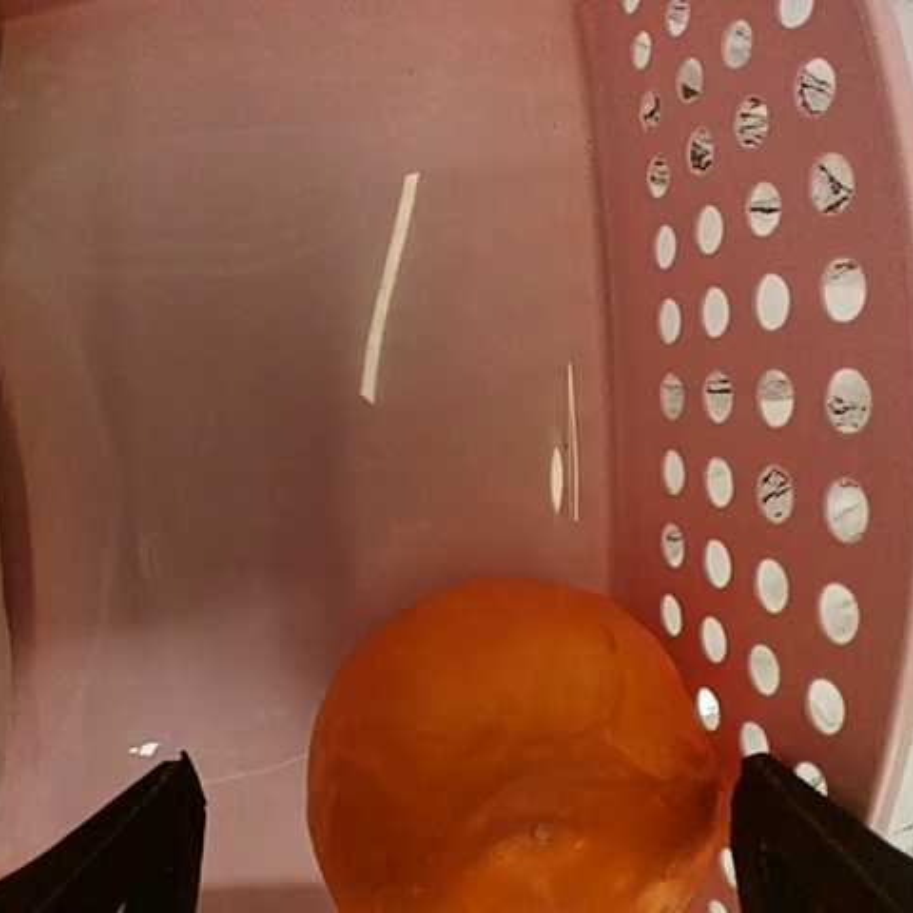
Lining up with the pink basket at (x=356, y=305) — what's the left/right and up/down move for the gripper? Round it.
left: 2 centimetres, then up: 6 centimetres
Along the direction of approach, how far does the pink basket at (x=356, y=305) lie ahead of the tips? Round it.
7 centimetres
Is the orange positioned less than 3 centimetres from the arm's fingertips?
yes
